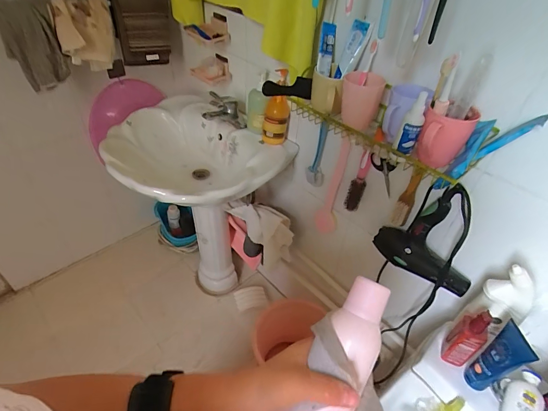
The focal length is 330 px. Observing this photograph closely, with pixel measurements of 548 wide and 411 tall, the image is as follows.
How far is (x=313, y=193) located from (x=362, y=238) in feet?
0.747

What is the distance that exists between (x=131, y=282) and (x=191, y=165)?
78.2cm

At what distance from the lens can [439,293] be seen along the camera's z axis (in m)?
0.884

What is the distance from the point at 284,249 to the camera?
1.170 meters

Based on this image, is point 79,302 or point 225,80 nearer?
point 225,80

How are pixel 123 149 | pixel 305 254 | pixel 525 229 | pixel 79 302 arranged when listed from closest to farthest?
1. pixel 525 229
2. pixel 123 149
3. pixel 305 254
4. pixel 79 302

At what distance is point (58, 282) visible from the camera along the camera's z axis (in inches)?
60.17

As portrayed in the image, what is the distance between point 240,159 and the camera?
1.061 m

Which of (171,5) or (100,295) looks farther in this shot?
(100,295)

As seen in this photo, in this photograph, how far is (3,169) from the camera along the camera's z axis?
124.8 cm

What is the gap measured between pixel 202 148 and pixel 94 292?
93.3cm

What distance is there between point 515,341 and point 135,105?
4.280 feet

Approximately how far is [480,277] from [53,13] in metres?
1.222

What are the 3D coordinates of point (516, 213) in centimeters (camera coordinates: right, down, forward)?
(48.6, 1.6, 66.7)

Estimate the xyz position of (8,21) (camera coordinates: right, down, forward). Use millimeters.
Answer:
(-642, -443, 804)

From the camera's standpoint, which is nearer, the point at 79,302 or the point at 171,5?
the point at 171,5

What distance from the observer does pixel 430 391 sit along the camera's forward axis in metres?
0.752

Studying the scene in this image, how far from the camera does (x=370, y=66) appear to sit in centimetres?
75.8

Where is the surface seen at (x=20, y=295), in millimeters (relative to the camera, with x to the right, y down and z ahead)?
(-1100, 392, 1447)

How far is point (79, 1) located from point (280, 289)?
1233mm

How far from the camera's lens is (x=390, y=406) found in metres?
0.834

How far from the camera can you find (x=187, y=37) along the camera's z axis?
3.322 ft

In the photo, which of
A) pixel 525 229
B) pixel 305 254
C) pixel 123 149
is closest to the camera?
pixel 525 229
